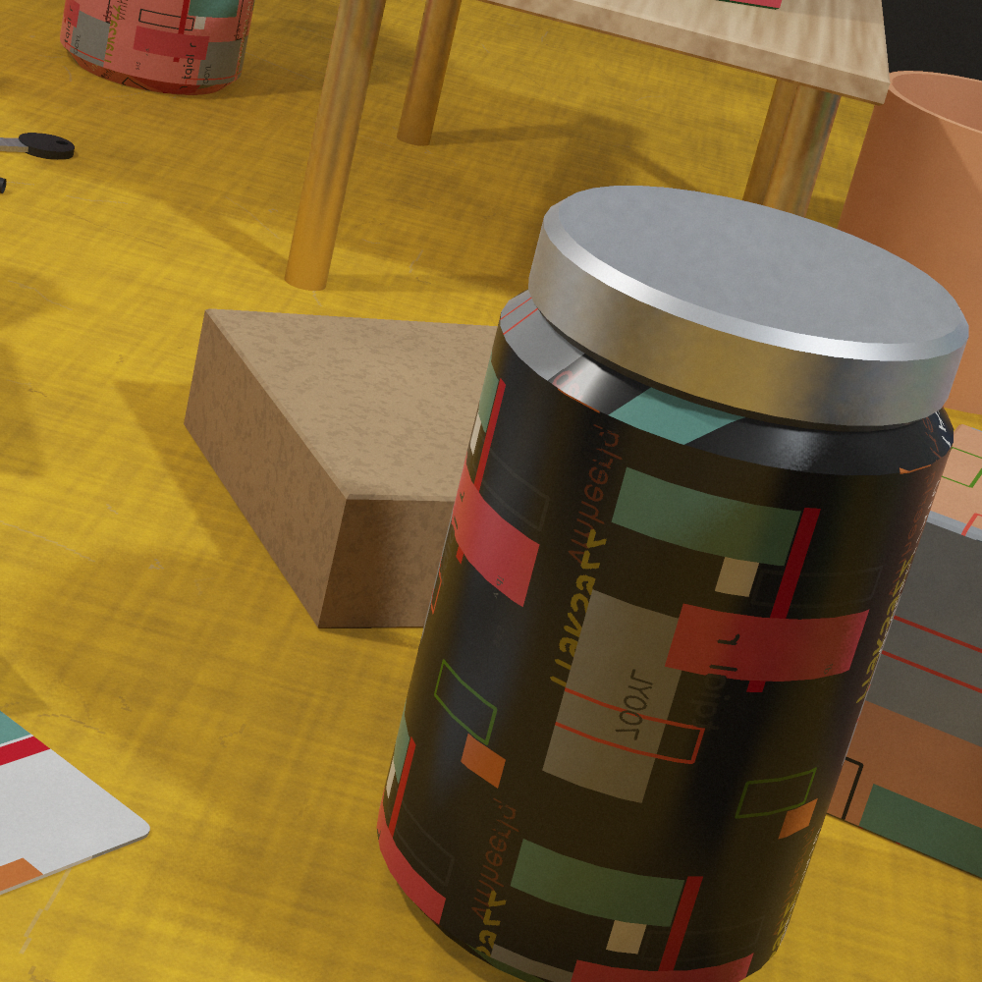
> dist the jar located at (666, 585) to the key located at (39, 145)?
1: 76.6 centimeters
2: 131.5 centimeters
3: 225.5 centimeters
4: 44.7 centimeters
4: 44.7 centimeters
> Estimate depth: the jar located at (666, 585).
1: 75.2 centimeters
2: 34.8 centimeters
2: 34.8 centimeters
> Depth ordering question: the key located at (39, 145) in front of point (385, 642) relative to the camera?
1: Yes
2: No
2: No
> How far away from the viewer does point (867, 431) sit?
1: 63.1 centimeters
2: 114.5 centimeters
3: 34.7 centimeters
3: 34.7 centimeters
> Say how far point (226, 808) is from point (828, 208).
1: 80.5 centimeters
2: 116.4 centimeters
3: 38.4 centimeters
4: 55.6 centimeters
4: 55.6 centimeters
> Distance of point (764, 462) from the lens?
1: 33.9 centimeters
2: 22.2 centimeters
1: 33.9 centimeters
